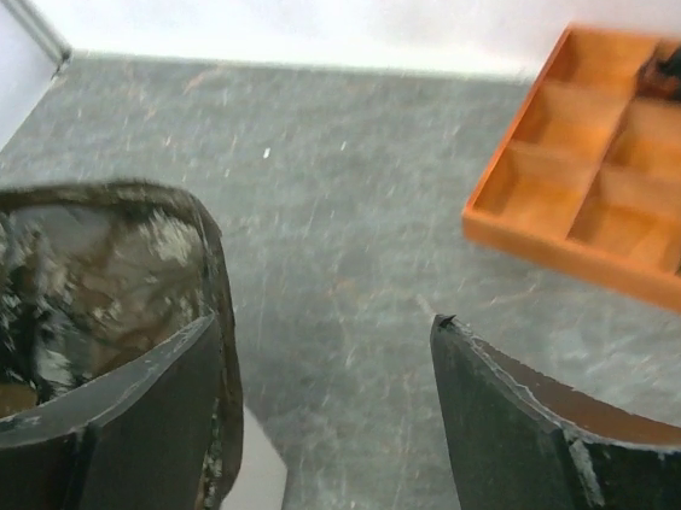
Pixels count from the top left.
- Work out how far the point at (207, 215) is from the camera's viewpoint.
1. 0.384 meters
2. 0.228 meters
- 2. 0.228 meters
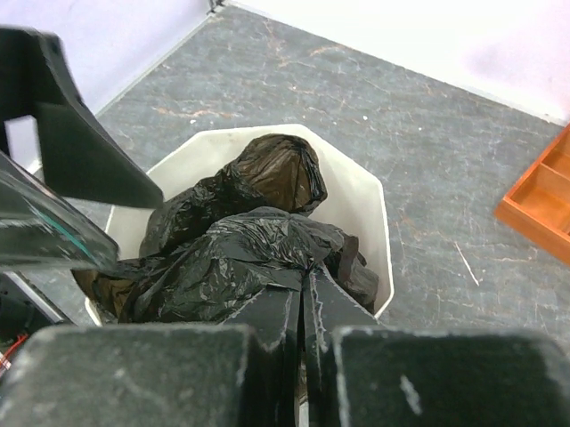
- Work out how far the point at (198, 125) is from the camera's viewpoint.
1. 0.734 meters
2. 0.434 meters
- 1. 0.734 meters
